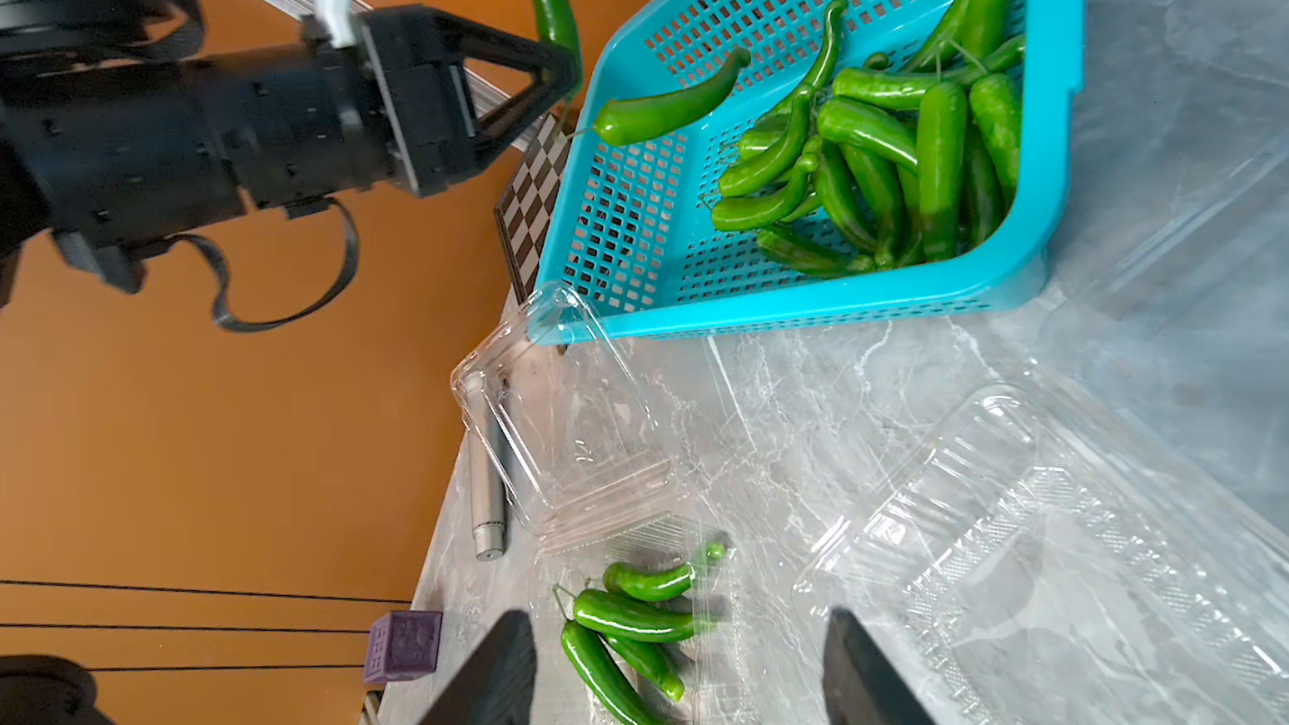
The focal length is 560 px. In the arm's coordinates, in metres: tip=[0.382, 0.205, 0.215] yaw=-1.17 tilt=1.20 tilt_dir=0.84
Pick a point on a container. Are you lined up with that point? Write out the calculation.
Container: pixel (1171, 687)
Where the gripper would land if lowered straight down: (1071, 667)
Offset right in the image ≈ 0.028 m
Offset up in the image ≈ -0.005 m
Image right, in the arm's axes = (cos(yaw), sin(yaw)) = (cos(-1.17), sin(-1.17)) = (0.390, -0.921)
Image up, in the arm's axes = (-sin(yaw), cos(yaw)) = (0.921, 0.390)
Move = offset right · image right + offset up · image up = 0.028 · (0.390, -0.921) + (-0.005) · (0.921, 0.390) = (0.006, -0.028) m
Target = tip + move = (0.382, 0.205) + (0.006, -0.028) = (0.388, 0.177) m
Distance to move = √(0.006² + (-0.028)²) = 0.029 m
Lined up (within 0.02 m)? 0.029 ≥ 0.02, so no
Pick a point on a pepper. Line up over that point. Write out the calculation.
Pepper: pixel (654, 121)
Where the gripper would land if lowered straight down: (1071, 667)
Offset right in the image ≈ -0.075 m
Offset up in the image ≈ 0.225 m
Image right, in the arm's axes = (cos(yaw), sin(yaw)) = (cos(-1.17), sin(-1.17)) = (0.390, -0.921)
Image up, in the arm's axes = (-sin(yaw), cos(yaw)) = (0.921, 0.390)
Move = offset right · image right + offset up · image up = -0.075 · (0.390, -0.921) + 0.225 · (0.921, 0.390) = (0.178, 0.157) m
Target = tip + move = (0.382, 0.205) + (0.178, 0.157) = (0.560, 0.362) m
Distance to move = √(0.178² + 0.157²) = 0.237 m
Lined up already (within 0.02 m)? 0.237 ≥ 0.02, so no
